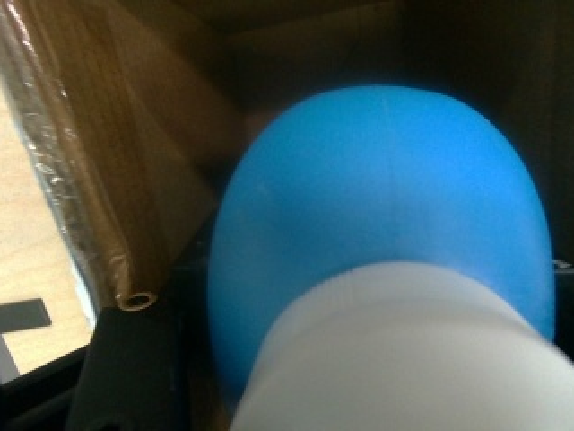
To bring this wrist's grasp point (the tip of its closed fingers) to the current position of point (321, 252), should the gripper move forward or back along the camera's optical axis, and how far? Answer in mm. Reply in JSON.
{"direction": "back", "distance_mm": 38}

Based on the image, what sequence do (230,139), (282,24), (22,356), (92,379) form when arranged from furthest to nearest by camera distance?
(22,356), (282,24), (230,139), (92,379)

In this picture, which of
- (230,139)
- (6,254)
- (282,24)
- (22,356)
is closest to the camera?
(230,139)

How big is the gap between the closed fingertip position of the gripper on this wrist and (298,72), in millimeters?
131

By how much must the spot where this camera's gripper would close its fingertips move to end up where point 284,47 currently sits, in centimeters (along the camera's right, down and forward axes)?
(-2.0, -9.7, 9.6)

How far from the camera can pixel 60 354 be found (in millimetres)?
296

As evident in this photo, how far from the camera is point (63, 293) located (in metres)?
0.279

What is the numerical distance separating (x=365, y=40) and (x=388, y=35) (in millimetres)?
13

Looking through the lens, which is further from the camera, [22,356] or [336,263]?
[22,356]

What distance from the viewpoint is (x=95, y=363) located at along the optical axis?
68mm

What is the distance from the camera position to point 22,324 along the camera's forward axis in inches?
11.36

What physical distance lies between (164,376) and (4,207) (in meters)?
0.256

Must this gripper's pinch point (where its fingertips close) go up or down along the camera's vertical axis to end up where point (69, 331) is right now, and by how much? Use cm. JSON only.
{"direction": "down", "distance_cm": 7.5}

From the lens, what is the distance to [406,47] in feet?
0.656

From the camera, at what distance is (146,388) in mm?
64

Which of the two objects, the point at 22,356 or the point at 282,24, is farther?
the point at 22,356

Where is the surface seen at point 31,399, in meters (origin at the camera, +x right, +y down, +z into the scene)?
(-0.049, 0.036, 0.079)

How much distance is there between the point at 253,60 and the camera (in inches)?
8.32

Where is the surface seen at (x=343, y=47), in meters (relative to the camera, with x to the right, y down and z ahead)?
(0.031, -0.090, 0.206)

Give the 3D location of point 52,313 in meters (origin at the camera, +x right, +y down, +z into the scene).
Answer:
(-0.163, 0.069, 0.285)

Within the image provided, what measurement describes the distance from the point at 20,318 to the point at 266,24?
26.0cm

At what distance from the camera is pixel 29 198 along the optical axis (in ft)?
0.852

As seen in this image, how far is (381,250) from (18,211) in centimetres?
26.9

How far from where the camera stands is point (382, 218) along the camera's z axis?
7.2 cm

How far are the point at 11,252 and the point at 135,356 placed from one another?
0.840 feet
